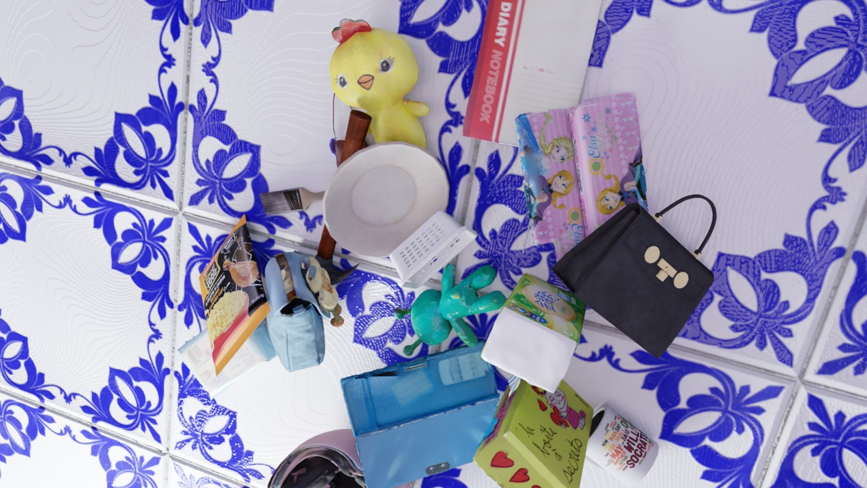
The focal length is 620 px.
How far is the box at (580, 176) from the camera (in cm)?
82.8
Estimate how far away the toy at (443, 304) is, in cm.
92.8
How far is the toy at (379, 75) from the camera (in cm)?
88.5
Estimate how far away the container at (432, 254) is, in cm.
91.1
